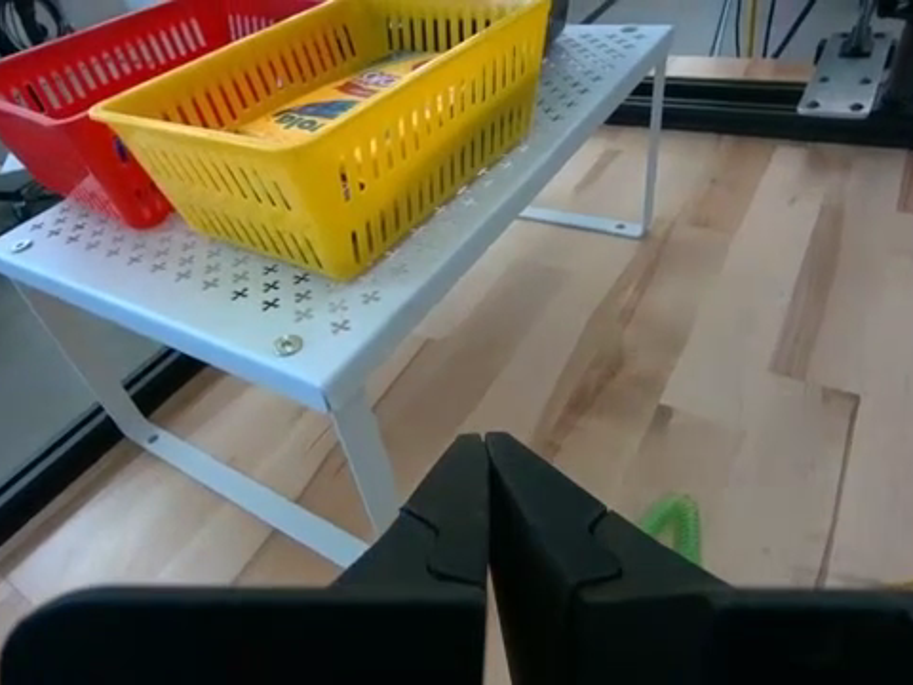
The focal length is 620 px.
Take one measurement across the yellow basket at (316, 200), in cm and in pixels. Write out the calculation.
True span ≈ 15.8 cm
Opposite edges: (178, 210), (543, 49)
Span in pixels = √((543 - 178)² + (210 - 49)²) = 399 px
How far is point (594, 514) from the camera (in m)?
0.074
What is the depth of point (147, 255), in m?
0.250
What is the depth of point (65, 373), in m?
1.842
